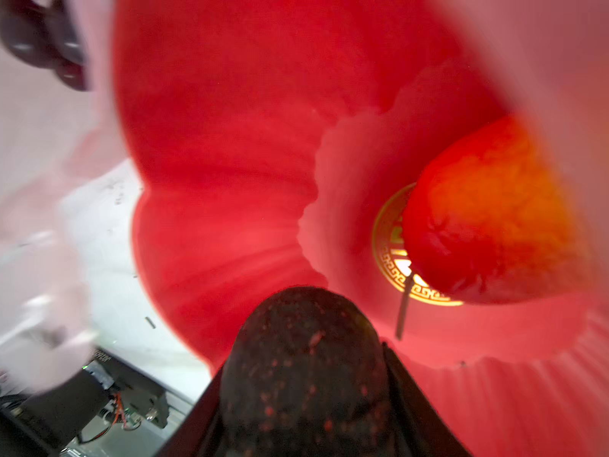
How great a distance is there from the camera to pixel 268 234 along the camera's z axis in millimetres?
133

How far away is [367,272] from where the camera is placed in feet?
0.433

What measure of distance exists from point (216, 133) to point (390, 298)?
4.32 inches

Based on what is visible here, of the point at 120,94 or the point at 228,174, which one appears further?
the point at 228,174

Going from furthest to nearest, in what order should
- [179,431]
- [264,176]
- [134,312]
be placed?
[134,312] > [264,176] > [179,431]

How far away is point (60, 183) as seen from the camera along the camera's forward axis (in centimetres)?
20.8

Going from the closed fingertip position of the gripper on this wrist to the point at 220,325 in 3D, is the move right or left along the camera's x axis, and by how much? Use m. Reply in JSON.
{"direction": "left", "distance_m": 0.044}

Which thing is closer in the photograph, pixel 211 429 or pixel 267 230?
pixel 211 429

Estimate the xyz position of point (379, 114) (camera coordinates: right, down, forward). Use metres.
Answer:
(0.029, -0.042, 0.097)

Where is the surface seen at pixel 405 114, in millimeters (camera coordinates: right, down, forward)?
(38, -41, 94)

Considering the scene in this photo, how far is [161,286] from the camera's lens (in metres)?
0.123

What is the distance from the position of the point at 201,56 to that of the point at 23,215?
30.2 cm

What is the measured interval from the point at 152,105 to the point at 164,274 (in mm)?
70

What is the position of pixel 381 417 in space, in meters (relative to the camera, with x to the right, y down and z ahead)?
(0.019, 0.042, 0.063)

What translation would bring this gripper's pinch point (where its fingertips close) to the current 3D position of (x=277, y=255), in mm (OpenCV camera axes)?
(-16, -33, 43)

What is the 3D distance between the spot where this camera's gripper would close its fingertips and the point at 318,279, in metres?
0.051

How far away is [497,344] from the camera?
122 mm

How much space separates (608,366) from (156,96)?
19.4cm

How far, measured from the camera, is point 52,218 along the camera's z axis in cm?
23.5

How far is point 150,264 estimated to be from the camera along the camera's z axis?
11.7 cm

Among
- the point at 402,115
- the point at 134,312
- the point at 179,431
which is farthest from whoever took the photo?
the point at 134,312

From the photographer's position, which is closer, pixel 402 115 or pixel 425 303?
pixel 402 115

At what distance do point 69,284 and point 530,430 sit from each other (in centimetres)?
38.6

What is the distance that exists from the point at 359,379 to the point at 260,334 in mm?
27

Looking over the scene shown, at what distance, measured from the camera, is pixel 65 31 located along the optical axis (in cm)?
8.9

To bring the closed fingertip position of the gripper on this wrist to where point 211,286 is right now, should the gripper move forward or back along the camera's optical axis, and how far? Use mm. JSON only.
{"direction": "forward", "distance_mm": 35}

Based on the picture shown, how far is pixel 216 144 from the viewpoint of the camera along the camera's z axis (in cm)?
10.1
